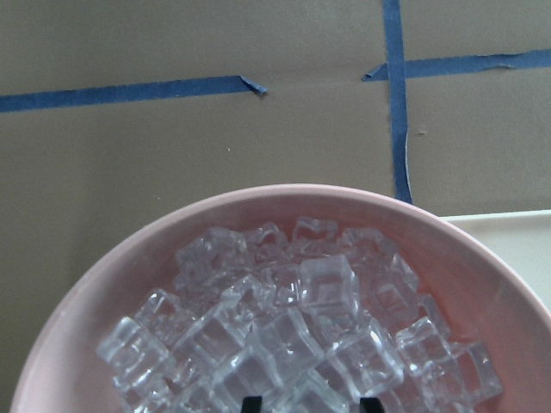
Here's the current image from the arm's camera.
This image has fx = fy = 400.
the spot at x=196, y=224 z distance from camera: 14.9 cm
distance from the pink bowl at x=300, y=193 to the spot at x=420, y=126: 12.9 cm
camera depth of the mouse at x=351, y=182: Not visible
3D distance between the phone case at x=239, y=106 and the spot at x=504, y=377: Not in this picture
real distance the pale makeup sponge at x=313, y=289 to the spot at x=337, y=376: Not in view
